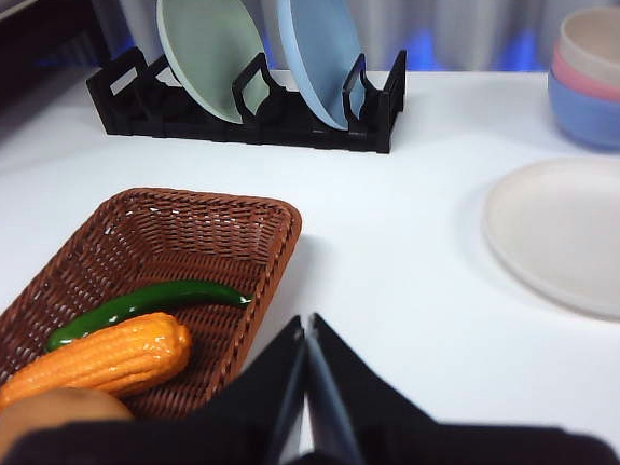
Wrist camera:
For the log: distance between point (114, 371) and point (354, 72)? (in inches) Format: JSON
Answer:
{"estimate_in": 16.8}
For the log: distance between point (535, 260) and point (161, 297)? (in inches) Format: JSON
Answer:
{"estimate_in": 12.6}
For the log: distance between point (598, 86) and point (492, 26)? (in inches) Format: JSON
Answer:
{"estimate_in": 10.3}
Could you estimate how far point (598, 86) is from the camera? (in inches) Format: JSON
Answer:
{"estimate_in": 18.7}
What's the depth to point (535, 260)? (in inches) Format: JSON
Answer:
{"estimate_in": 16.8}
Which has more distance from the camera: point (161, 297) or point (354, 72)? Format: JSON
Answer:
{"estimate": "point (354, 72)"}
